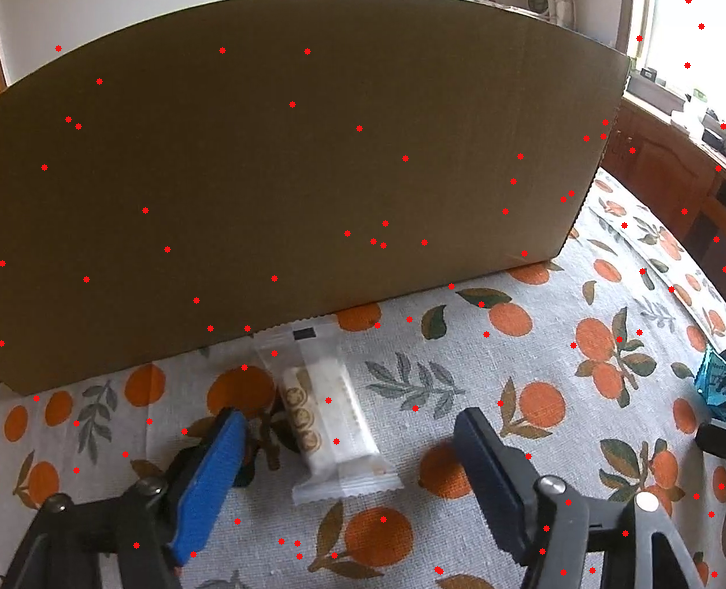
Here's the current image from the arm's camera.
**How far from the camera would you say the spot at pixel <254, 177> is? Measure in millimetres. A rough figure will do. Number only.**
91

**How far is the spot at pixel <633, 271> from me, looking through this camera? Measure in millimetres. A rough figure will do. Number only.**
185

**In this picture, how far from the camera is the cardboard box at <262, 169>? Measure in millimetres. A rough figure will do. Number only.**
90

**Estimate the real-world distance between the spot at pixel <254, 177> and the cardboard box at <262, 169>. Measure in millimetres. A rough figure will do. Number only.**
3

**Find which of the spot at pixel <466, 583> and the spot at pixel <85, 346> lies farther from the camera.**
spot at pixel <85, 346>

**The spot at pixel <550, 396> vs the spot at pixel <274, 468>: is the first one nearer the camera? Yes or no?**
no

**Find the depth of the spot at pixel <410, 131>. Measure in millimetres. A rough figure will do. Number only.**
97

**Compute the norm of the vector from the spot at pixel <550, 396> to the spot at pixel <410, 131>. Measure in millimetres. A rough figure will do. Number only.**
114

